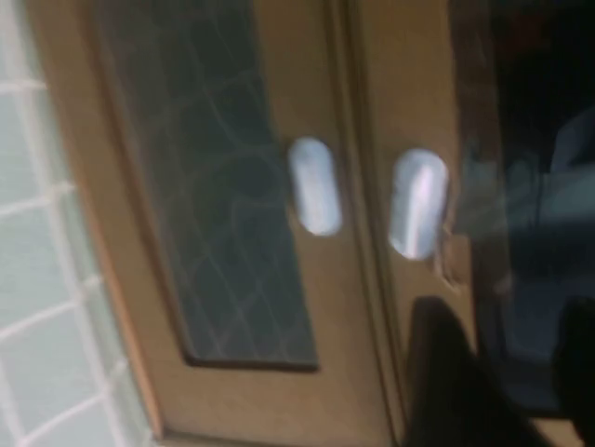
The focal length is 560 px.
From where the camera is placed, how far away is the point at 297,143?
21.4cm

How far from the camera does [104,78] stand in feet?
0.809

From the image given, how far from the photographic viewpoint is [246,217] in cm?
24.2

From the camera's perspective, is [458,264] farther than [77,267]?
No

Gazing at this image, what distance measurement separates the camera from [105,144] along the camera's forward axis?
10.19 inches

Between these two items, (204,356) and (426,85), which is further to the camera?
(204,356)

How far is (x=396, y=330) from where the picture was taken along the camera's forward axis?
0.740ft

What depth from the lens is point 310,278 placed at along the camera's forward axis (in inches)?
9.32

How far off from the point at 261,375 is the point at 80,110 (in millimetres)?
149

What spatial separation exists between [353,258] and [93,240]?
13.5 cm

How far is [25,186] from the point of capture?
0.251 metres

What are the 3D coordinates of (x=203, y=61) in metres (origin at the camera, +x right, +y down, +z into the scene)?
(-0.035, -0.067, 0.224)

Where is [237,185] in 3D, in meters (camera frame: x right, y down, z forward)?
(-0.022, -0.019, 0.238)

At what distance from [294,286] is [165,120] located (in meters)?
0.091

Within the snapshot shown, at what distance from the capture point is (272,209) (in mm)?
234

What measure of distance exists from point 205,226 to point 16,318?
89 mm

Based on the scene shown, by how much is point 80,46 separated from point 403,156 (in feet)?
0.489

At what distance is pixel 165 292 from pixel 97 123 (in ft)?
0.281

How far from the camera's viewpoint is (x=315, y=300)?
0.785ft

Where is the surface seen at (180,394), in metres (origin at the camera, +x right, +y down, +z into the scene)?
(-0.057, 0.086, 0.296)
